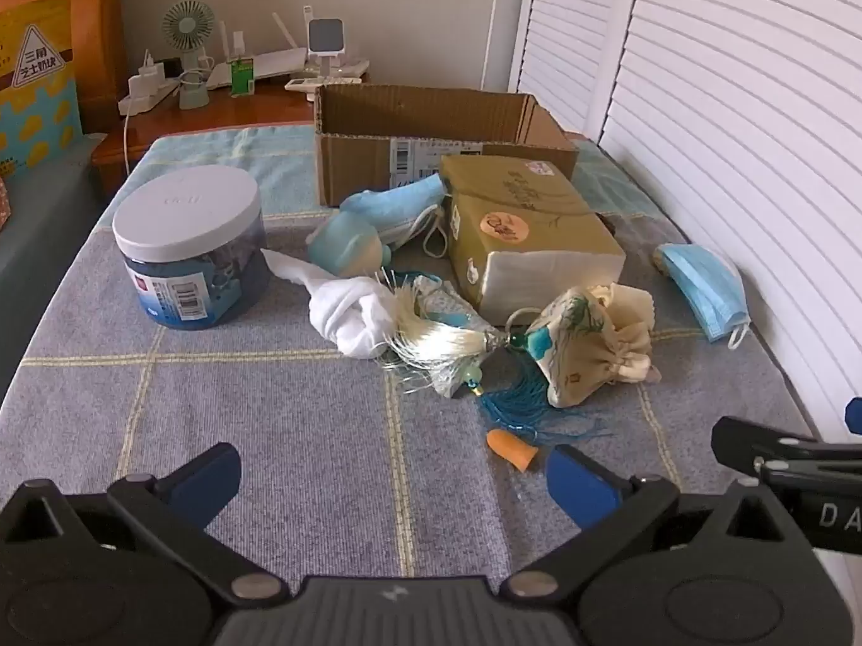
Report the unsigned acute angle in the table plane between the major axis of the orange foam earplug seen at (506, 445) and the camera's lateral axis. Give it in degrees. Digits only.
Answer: 36
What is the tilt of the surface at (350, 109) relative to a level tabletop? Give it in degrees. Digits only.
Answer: 85
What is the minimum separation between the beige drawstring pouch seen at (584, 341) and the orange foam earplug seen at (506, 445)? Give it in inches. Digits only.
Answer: 1
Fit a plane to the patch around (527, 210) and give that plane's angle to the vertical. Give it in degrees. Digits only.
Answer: 89
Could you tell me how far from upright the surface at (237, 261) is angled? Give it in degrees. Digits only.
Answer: 13
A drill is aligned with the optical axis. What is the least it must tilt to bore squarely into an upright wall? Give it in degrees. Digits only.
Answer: 45
